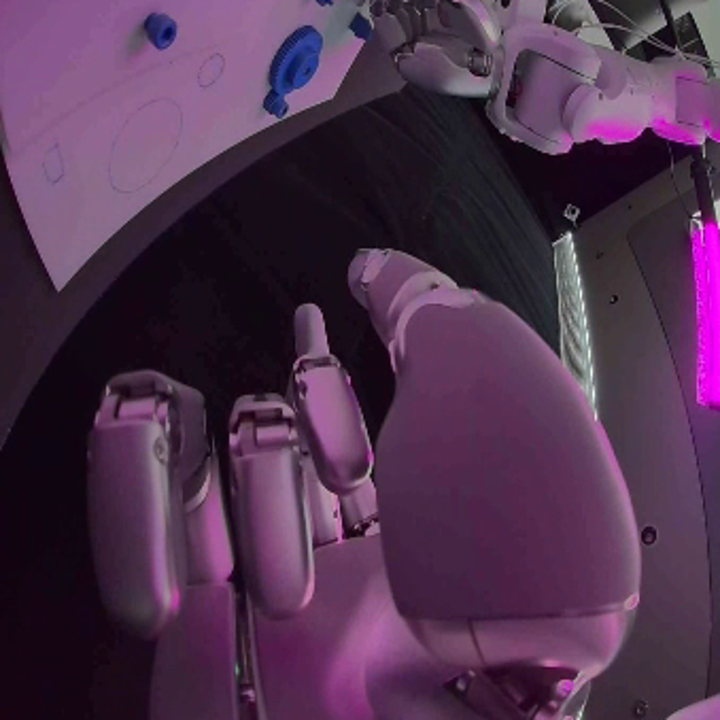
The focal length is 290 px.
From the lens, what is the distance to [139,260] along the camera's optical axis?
24.1 centimetres

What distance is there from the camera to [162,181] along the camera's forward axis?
0.630 ft

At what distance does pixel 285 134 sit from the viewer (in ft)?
1.221

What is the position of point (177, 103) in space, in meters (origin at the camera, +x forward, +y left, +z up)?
(0.147, 0.130, 0.141)

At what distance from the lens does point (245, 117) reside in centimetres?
23.3

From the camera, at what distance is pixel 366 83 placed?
46.3cm

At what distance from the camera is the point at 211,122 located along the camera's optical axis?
0.195 meters

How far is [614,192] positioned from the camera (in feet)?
6.507

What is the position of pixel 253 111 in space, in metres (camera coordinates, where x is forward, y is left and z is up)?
(0.236, 0.110, 0.196)

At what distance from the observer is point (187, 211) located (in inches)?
11.04

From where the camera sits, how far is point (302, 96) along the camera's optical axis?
11.58 inches

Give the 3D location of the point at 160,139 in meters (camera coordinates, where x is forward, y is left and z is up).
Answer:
(0.157, 0.146, 0.126)
